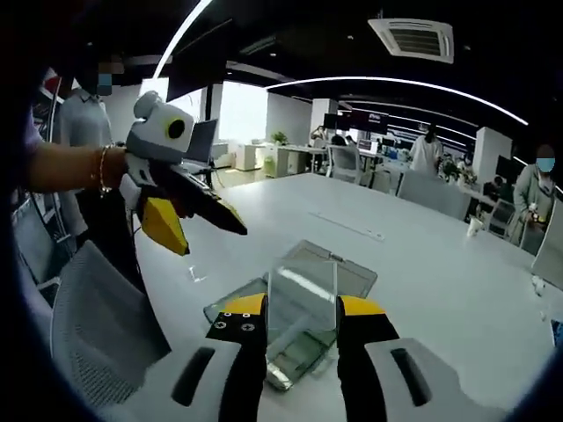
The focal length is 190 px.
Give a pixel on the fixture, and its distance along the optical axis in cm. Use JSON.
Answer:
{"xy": [294, 352], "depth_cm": 21.1}

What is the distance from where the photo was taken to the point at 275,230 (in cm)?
54.3

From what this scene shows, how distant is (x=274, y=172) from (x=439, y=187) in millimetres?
3708

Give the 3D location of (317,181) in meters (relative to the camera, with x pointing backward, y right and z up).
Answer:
(-1.173, 0.138, 0.211)

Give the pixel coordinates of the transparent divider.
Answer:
(302,295)

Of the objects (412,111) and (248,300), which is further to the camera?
(412,111)

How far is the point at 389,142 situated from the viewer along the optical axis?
16.551 ft

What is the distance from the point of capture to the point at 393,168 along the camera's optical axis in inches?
100.15

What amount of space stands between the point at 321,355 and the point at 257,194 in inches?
28.78

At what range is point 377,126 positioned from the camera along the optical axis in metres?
2.43

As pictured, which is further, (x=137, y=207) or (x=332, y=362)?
(x=332, y=362)

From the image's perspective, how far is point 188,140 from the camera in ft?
0.60

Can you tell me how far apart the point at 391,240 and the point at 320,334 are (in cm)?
41.7

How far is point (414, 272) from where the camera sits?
1.259 feet

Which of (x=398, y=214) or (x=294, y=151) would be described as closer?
(x=398, y=214)

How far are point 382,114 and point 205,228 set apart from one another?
2894mm

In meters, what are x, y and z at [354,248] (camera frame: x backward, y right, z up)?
(-0.484, 0.160, -0.093)

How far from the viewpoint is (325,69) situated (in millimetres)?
3216

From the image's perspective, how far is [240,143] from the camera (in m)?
4.49
